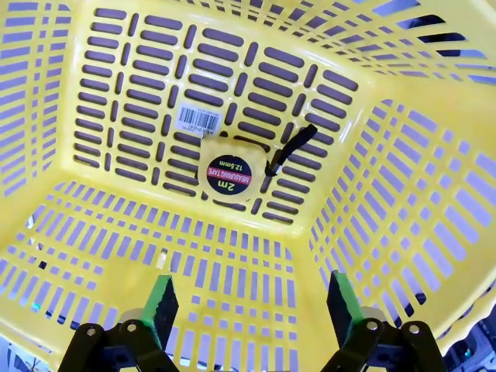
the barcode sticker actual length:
4cm.
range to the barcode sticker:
26cm.
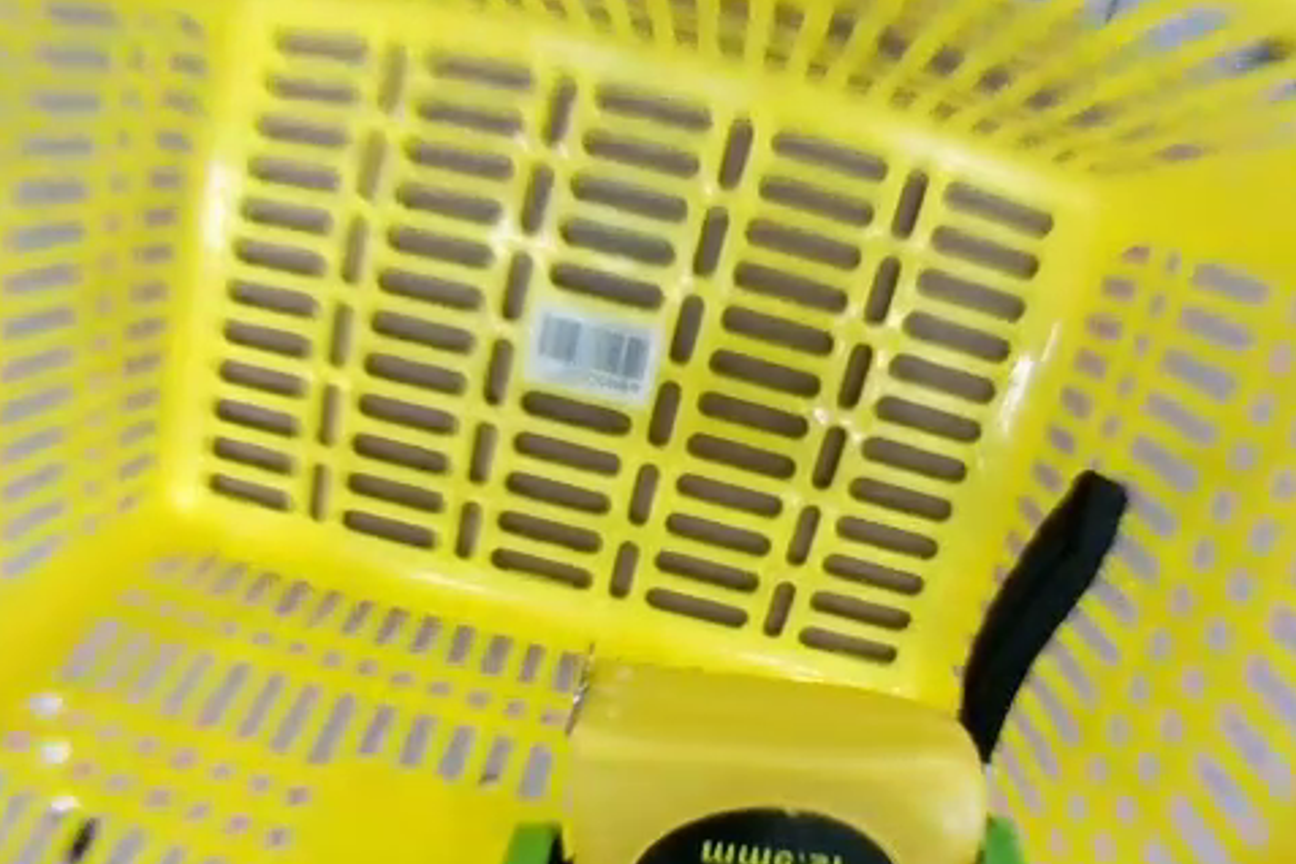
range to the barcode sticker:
27cm.
